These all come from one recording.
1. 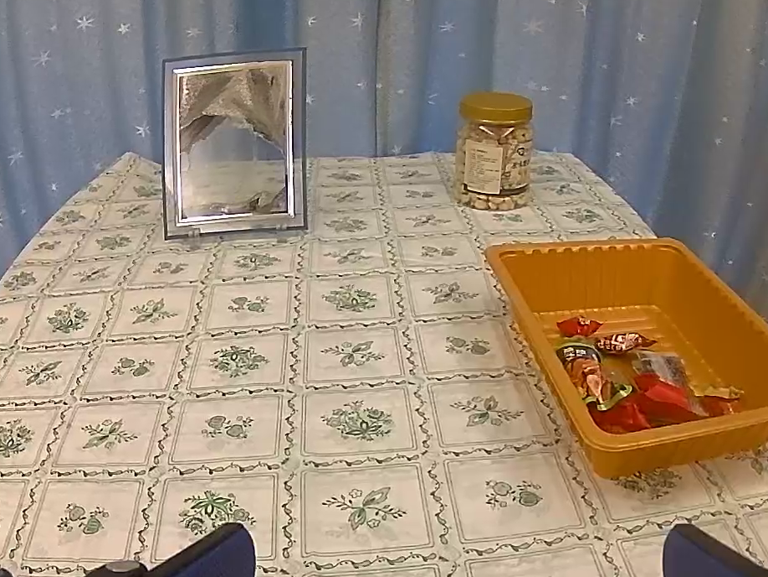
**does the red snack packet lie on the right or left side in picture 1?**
Right.

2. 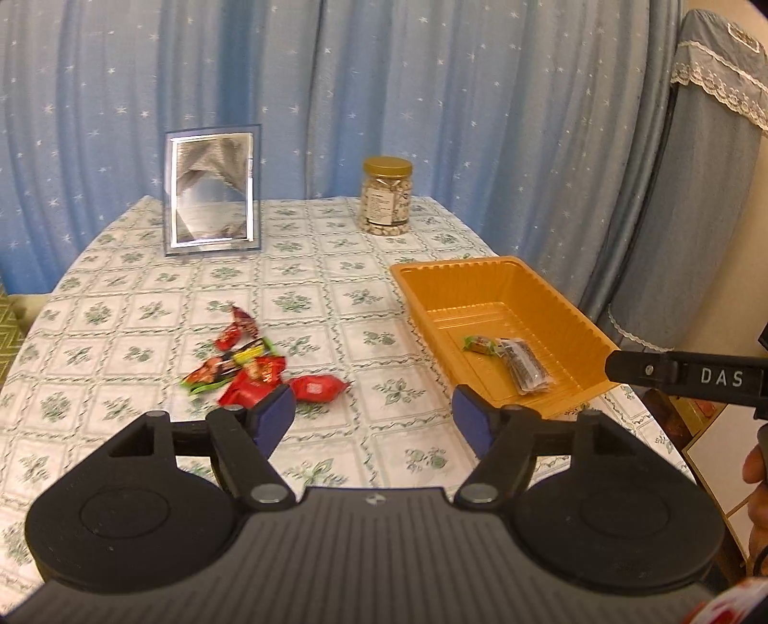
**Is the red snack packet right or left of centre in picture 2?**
Left.

